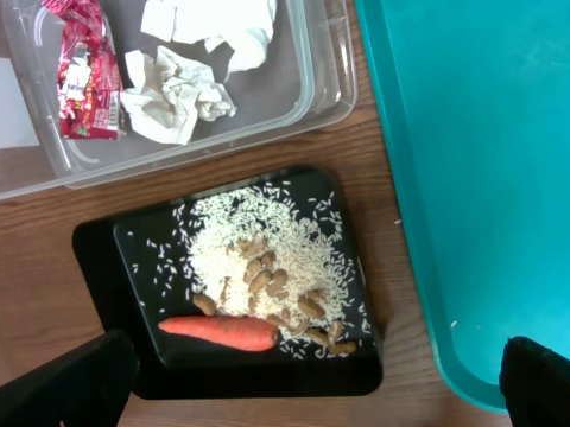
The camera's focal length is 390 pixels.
- camera proximity the spot at pixel 343,402 vs the spot at pixel 318,139: spot at pixel 318,139
- viewer distance to the spot at pixel 87,236 (cm): 39.1
- true distance the spot at pixel 87,236 to the spot at pixel 429,291 (cm): 32.1
- Euclidean the spot at pixel 461,307–the spot at pixel 103,263 (cm): 33.8
- camera range to the spot at pixel 539,310 (cm): 26.3
- the spot at pixel 461,307 depth (cm): 28.5
- line length the spot at pixel 539,310 to the spot at pixel 318,139 (cm): 20.8
- measured depth of the spot at pixel 429,291 (cm): 28.3
